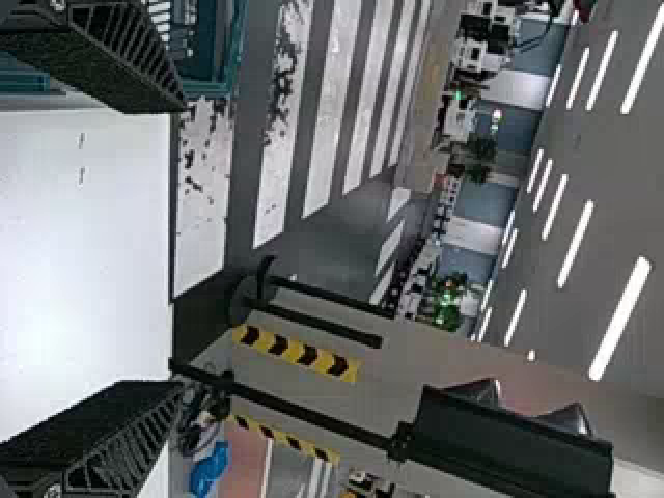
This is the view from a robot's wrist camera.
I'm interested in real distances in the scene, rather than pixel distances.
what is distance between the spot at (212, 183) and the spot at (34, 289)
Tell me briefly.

Close to 170 cm.

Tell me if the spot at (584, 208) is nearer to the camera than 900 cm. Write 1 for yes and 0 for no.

1

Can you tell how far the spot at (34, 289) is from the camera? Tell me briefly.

It's 48 cm away.

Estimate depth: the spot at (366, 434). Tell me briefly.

Maybe 172 cm.

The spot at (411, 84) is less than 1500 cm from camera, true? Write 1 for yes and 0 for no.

1

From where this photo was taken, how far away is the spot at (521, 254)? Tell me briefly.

It's 982 cm away.

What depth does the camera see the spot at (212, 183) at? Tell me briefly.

Around 212 cm.

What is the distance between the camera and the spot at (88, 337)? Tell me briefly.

57 cm, roughly.

